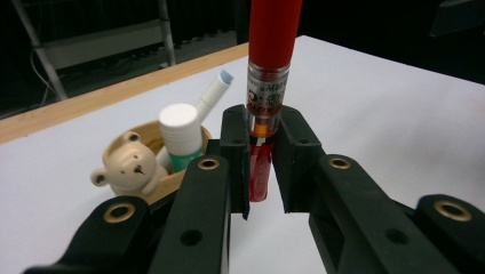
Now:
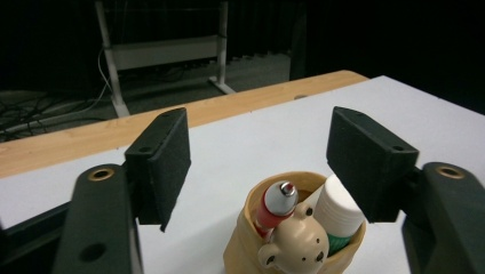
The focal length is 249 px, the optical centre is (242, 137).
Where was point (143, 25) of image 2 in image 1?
[76, 18]
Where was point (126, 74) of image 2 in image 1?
[70, 73]
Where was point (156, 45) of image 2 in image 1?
[93, 37]
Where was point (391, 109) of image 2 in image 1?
[304, 63]
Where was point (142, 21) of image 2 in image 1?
[74, 13]
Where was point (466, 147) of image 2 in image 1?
[362, 87]
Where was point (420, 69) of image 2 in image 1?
[348, 26]
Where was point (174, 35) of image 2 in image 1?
[114, 25]
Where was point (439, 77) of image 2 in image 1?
[364, 31]
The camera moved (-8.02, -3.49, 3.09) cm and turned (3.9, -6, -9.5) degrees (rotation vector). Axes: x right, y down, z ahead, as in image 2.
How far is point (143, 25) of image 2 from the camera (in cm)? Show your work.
In image 1: (76, 18)
Lens distortion: small
With the camera's turn undone = (76, 18) rotated by (-3.9, 6, 9.5) degrees = (134, 23)
Disparity in x = 134 - 143 = -9 px, too small to triangulate
Depth ≈ 171.7 cm
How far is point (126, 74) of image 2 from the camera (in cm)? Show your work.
In image 1: (70, 73)
Lens distortion: small
With the camera's turn undone = (70, 73) rotated by (-3.9, 6, 9.5) degrees = (119, 71)
Disparity in x = 119 - 126 = -7 px, too small to triangulate
Depth ≈ 191.9 cm
